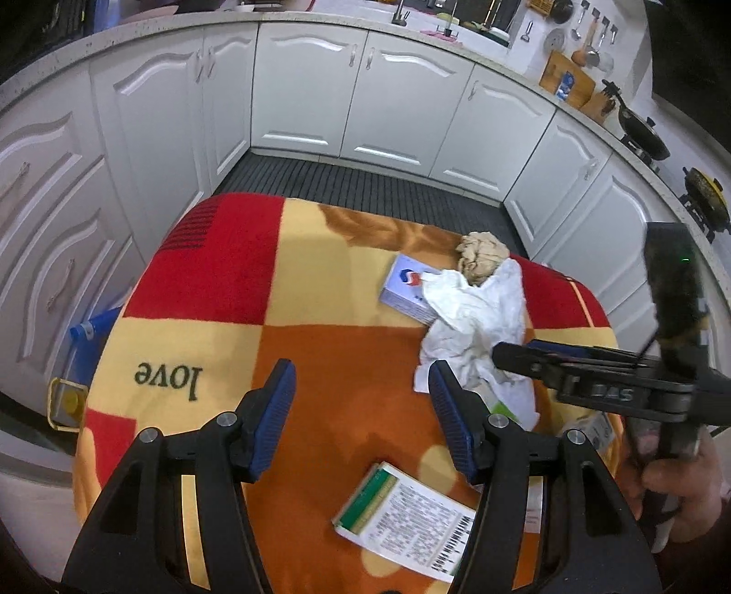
Input: Which is farther away in this picture, the white-blue box at (407, 288) or the flat printed package at (411, 521)?
Output: The white-blue box
Input: Checking: how far is the white-blue box at (407, 288) from the flat printed package at (411, 521)? Round it.
Output: About 16cm
Input: Tell me the distance from the camera to the dark ribbed floor mat at (366, 188). Round it.
Output: About 122cm
Input: From where this photo was taken, how far away is the point at (448, 382)? Round it.
Output: About 10cm
Input: How far is the point at (303, 344) from me, looking through this camera? Round it.
Output: About 19cm
Input: Compute the depth of the beige paper ball at (482, 256) in camera coordinates. Round it.
Output: About 24cm
Input: Estimate how far from the lens the point at (315, 175) is. Round it.
Output: About 120cm
